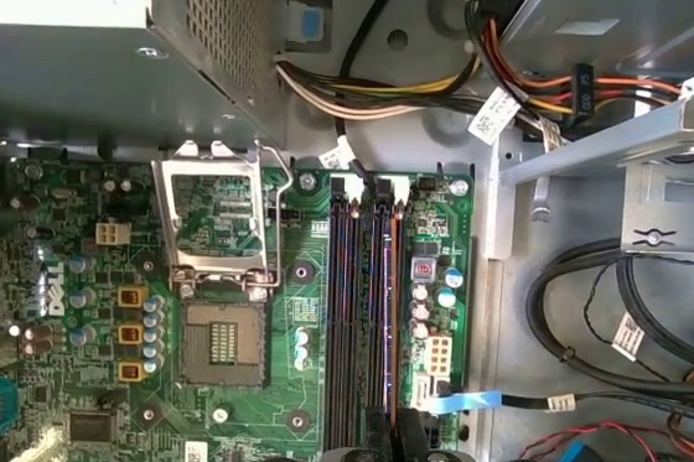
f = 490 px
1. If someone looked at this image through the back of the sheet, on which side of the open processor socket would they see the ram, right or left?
Left.
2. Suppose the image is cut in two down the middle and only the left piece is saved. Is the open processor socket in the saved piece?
Yes.
